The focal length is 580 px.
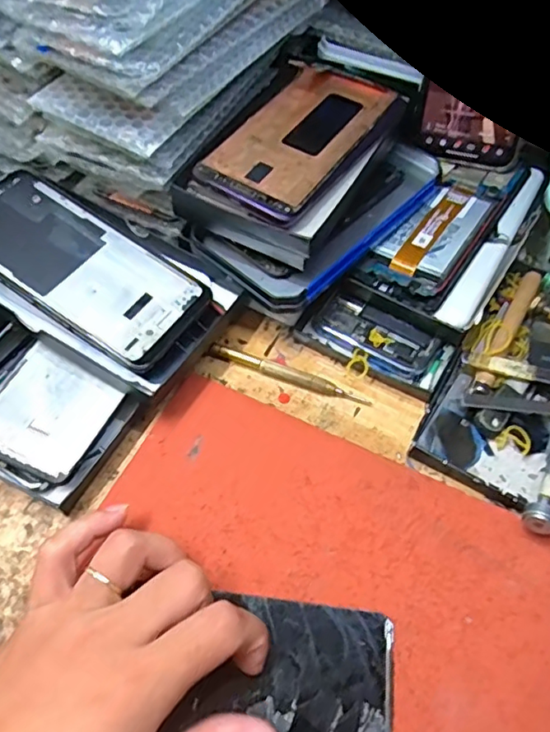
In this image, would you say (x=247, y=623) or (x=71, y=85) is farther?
(x=71, y=85)

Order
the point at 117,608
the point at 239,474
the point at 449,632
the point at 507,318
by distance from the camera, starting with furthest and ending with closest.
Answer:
the point at 507,318 > the point at 239,474 > the point at 449,632 > the point at 117,608

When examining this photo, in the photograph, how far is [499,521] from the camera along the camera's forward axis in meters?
0.314

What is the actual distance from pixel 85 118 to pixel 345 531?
27.5 centimetres

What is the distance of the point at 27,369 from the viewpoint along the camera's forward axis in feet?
1.151

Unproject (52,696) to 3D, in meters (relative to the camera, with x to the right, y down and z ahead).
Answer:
(-0.086, 0.128, 0.224)

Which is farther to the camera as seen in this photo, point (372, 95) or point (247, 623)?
point (372, 95)

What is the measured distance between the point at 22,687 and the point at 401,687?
0.167 m

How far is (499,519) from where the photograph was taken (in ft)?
1.033

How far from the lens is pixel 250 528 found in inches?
12.29

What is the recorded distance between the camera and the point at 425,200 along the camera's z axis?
39.8cm

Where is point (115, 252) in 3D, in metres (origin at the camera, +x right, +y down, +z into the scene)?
(-0.100, -0.072, 0.364)

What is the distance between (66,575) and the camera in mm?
266

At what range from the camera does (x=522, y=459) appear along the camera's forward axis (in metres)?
0.336

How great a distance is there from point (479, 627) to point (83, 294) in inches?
11.18

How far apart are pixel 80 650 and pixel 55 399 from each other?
0.497 feet

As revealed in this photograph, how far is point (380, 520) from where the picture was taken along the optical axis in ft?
1.036

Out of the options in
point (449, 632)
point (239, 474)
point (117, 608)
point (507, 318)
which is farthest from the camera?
point (507, 318)

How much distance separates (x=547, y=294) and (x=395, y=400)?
128 mm

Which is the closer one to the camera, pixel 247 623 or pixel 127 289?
pixel 247 623

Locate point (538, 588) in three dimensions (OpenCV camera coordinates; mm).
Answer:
(135, 114, 296)

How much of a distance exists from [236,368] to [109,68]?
18.3cm

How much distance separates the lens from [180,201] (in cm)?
36.8
